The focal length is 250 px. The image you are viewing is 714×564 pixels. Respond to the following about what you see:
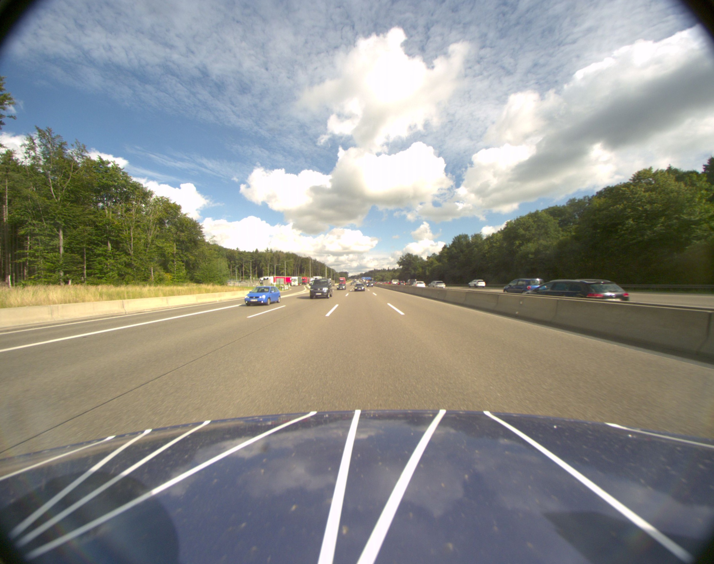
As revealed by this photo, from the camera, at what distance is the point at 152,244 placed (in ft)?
180

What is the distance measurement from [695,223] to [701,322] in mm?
37294

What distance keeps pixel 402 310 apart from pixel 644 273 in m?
36.2

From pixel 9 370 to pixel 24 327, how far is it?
8.40 meters

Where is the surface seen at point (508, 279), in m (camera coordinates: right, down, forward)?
(35.17, -1.32, 58.79)

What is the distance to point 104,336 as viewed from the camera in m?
8.61

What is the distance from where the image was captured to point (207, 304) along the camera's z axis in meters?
22.3

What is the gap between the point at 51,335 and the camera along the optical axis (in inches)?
362

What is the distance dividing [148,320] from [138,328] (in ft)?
9.64

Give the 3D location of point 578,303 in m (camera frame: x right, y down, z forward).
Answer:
(7.53, 0.64, 8.58)

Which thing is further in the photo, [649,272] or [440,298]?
[649,272]

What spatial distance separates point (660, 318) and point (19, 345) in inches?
667

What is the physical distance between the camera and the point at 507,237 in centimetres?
5670

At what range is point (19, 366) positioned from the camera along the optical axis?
5582 millimetres

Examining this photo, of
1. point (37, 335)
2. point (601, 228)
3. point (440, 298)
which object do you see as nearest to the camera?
point (37, 335)

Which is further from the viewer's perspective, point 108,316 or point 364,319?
point 108,316

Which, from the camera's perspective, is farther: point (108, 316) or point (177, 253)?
point (177, 253)

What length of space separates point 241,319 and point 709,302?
26.4 meters

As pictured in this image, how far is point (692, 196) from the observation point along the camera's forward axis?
2704 centimetres

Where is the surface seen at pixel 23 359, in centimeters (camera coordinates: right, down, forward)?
(-815, 181, 610)

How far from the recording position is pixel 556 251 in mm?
42466

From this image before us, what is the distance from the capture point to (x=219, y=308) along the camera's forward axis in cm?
1757

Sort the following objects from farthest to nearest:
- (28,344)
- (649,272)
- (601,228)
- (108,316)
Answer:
(601,228) → (649,272) → (108,316) → (28,344)
